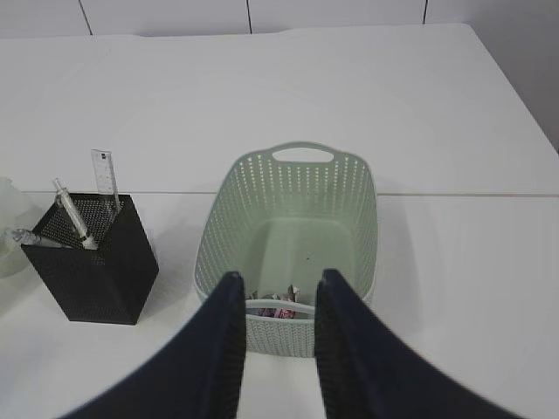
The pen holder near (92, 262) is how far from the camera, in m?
0.367

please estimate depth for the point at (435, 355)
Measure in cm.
37.6

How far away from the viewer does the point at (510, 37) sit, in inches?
39.0

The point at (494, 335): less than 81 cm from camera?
yes

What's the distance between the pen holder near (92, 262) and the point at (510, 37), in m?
1.015

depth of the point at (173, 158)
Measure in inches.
25.3

